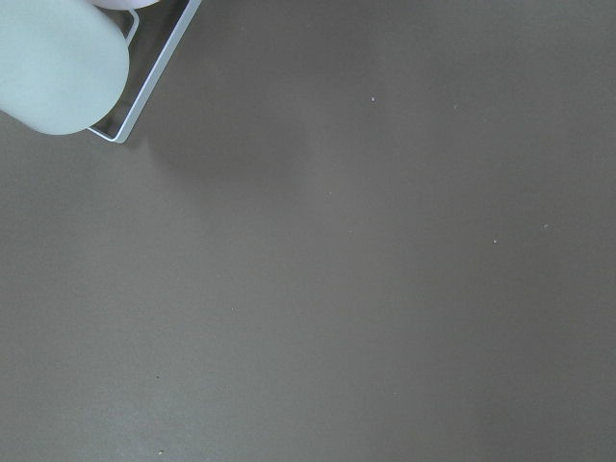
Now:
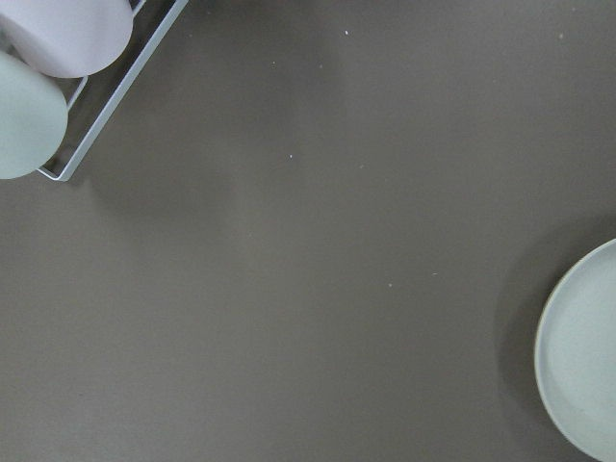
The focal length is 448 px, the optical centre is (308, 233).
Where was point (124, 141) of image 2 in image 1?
[183, 92]
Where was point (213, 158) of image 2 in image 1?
[284, 105]
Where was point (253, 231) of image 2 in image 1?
[334, 186]
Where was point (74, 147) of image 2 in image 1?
[128, 105]
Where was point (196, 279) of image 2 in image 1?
[274, 244]
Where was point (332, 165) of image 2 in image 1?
[421, 103]
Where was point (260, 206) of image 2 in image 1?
[341, 157]
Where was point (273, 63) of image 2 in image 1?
out of view
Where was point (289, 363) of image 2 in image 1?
[382, 331]
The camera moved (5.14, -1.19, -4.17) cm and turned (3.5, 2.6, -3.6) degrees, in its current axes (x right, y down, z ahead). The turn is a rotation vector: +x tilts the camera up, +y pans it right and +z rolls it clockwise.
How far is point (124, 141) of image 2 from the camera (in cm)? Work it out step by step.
Same point in image 1: (183, 92)
Lens distortion: small
Without the rotation = (183, 92) rotated by (-3.5, -2.6, 3.6) degrees = (172, 112)
Shift in x = 172 - 124 = 48 px
Pixels from centre = 172 - 308 = -136 px
Depth = (focal length * move right - pixels from centre * move ahead) / shift = (448 * 5.14 - (-136) * (-4.17)) / 48 = (2302.72 - 567.12) / 48 = 1735.6 / 48 = 36.2 cm
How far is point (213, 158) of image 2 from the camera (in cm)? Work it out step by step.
Same point in image 1: (284, 105)
Lens distortion: small
Without the rotation = (284, 105) rotated by (-3.5, -2.6, 3.6) degrees = (271, 132)
Shift in x = 271 - 213 = 58 px
Pixels from centre = 271 - 308 = -37 px
Depth = (focal length * move right - pixels from centre * move ahead) / shift = (448 * 5.14 - (-37) * (-4.17)) / 58 = (2302.72 - 154.29) / 58 = 2148.43 / 58 = 37.0 cm
